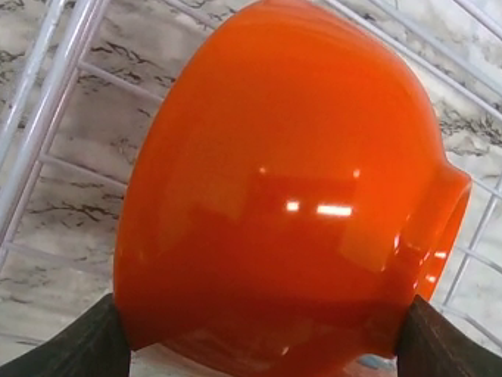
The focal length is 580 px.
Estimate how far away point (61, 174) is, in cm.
20.3
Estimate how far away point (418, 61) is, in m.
0.260
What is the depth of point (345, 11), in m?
0.240
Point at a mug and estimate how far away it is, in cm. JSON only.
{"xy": [296, 199], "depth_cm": 11.8}
